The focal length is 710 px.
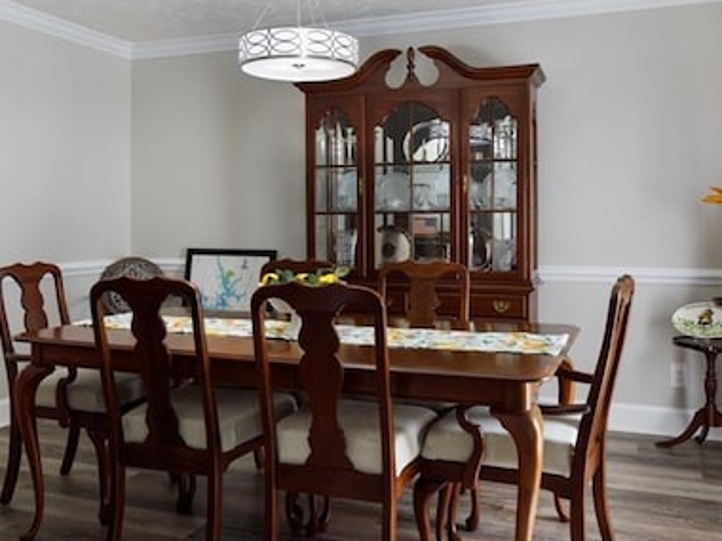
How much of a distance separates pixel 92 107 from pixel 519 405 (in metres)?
3.82

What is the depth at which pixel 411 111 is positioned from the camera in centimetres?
395

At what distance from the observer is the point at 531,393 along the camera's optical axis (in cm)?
206

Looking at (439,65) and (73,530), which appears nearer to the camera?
(73,530)

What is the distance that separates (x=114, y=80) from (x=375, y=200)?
2.19m

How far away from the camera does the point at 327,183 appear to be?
13.7ft

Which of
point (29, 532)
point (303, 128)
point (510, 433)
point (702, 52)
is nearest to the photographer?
point (510, 433)

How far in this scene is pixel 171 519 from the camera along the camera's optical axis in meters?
2.92

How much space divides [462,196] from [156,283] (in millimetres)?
2053

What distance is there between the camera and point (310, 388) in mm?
2141

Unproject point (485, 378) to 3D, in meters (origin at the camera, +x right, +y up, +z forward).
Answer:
(0.35, -0.31, 2.05)

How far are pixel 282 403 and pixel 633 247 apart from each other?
230 cm

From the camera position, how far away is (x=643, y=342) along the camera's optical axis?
13.1 ft

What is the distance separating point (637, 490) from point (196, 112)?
3.55m

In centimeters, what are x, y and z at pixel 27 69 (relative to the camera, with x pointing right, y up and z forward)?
(-200, 121, 426)

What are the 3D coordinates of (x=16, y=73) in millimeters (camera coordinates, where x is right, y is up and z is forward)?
(-2030, 1168, 4187)

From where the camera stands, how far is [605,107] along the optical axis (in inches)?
156

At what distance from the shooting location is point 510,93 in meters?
3.72

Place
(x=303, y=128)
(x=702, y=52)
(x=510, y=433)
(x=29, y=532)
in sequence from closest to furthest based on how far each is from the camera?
(x=510, y=433), (x=29, y=532), (x=702, y=52), (x=303, y=128)

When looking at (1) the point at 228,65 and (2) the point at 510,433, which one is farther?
(1) the point at 228,65

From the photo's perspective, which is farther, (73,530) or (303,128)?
(303,128)

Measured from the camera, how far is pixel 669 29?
3811mm

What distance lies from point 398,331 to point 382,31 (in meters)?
2.32
